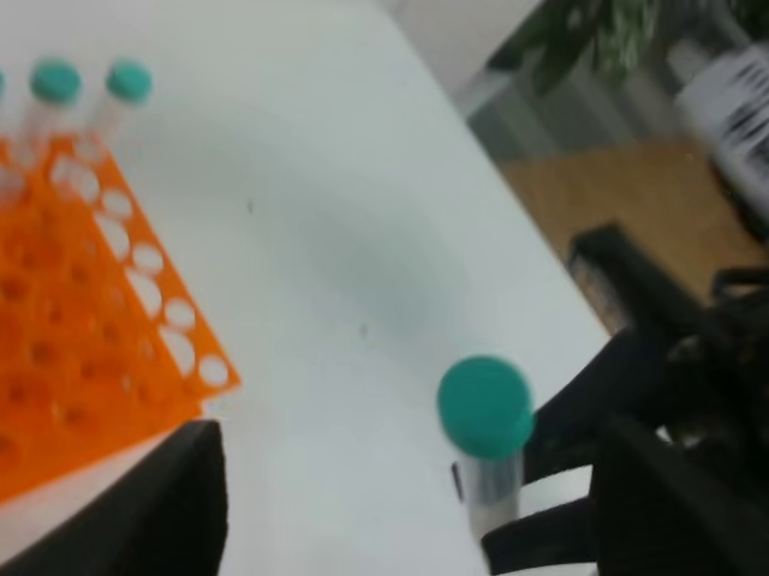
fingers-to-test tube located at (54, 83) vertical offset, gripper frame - Up by 0.034 metres.
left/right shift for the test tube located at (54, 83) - Left by 0.148 metres.
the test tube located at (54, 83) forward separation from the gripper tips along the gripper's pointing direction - 0.229 metres.
